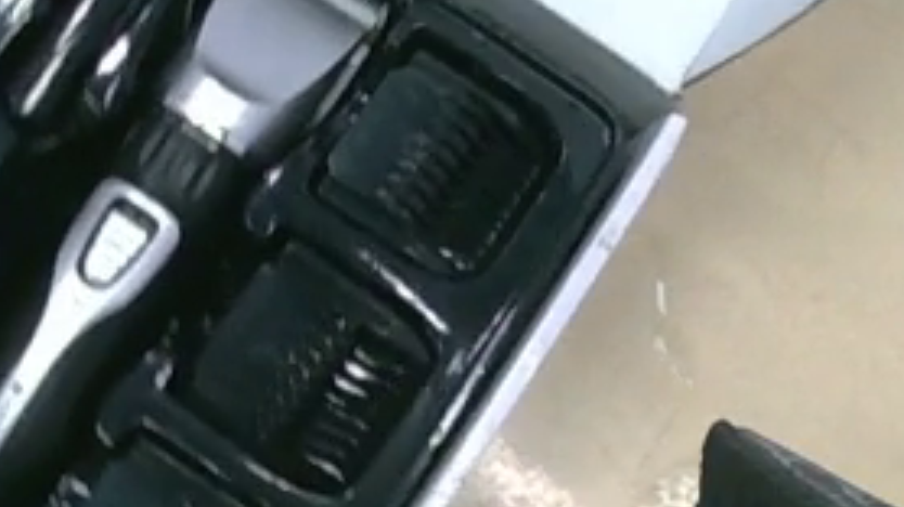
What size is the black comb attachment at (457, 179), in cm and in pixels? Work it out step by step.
True span ≈ 4.8 cm
Endpoints: (359, 114), (519, 220)
Span in pixels = √((519 - 359)² + (220 - 114)²) = 192 px
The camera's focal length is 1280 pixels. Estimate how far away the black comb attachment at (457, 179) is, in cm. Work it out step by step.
Distance from the camera = focal length × true span / span in pixels = 1280 × 4.8 / 192 = 32.0 cm
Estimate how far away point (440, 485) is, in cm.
30.0
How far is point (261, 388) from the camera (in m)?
0.313
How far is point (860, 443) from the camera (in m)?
0.368
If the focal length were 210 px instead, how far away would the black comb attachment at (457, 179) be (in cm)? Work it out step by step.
Distance from the camera = focal length × true span / span in pixels = 210 × 4.8 / 192 = 5.2 cm
